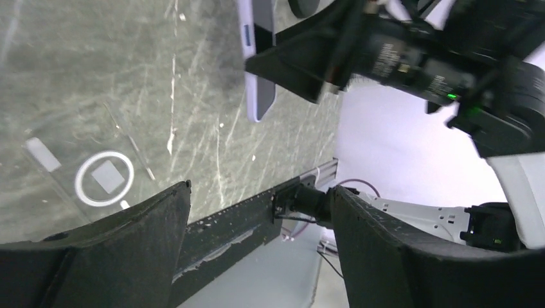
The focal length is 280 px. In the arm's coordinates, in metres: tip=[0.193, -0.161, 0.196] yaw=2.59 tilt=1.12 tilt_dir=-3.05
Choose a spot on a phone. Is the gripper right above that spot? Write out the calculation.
Phone: at (259, 44)
Spot straight below the gripper: (84, 139)
Offset right in the image ≈ 0.134 m
Offset up in the image ≈ 0.082 m
Image right, in the arm's axes = (cos(yaw), sin(yaw)) = (cos(2.59), sin(2.59)) = (-0.852, 0.524)
Image up, in the arm's axes = (-sin(yaw), cos(yaw)) = (-0.524, -0.852)
Move = offset right * image right + offset up * image up = 0.134 * (-0.852, 0.524) + 0.082 * (-0.524, -0.852) = (-0.157, 0.000) m
Target = tip + move = (0.193, -0.161) + (-0.157, 0.000) = (0.036, -0.161) m
Length of the move = sqrt((-0.157)^2 + 0.000^2) = 0.157 m
Lined up (within 0.02 m)? 0.157 >= 0.02, so no
